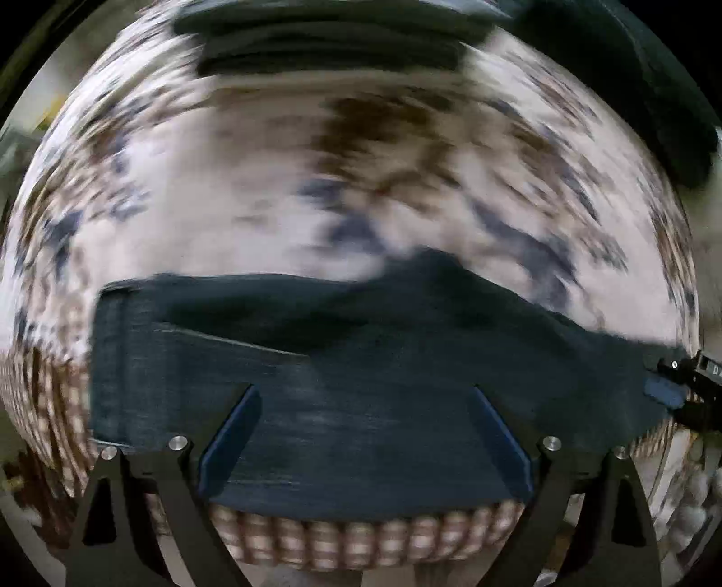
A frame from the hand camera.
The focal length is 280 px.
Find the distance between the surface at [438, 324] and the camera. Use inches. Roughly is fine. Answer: 8 in.
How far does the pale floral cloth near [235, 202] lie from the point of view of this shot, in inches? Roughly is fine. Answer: 7 in.
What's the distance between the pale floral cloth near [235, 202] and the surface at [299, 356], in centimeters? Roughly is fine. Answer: 13 cm.
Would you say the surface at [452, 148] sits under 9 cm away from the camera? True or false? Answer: False.
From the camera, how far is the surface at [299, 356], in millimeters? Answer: 173 mm.
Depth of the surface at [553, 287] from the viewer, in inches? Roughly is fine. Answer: 8 in.
